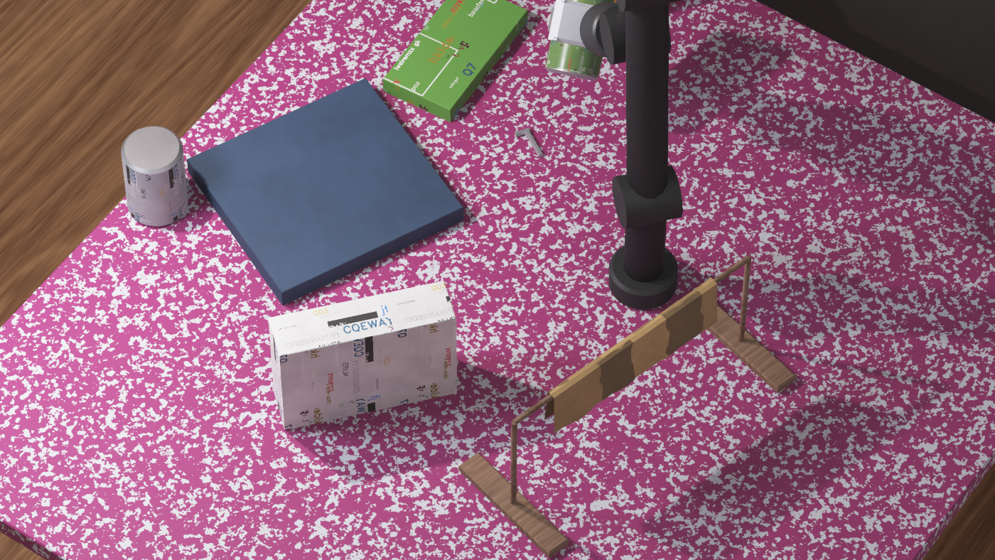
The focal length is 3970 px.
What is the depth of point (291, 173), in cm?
484.1
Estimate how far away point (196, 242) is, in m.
4.81
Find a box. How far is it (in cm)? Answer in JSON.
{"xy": [364, 354], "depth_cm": 456.8}
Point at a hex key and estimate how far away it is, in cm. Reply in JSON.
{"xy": [531, 140], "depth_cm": 490.1}
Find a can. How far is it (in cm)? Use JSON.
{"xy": [154, 175], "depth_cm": 474.2}
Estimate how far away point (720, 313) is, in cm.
473.5
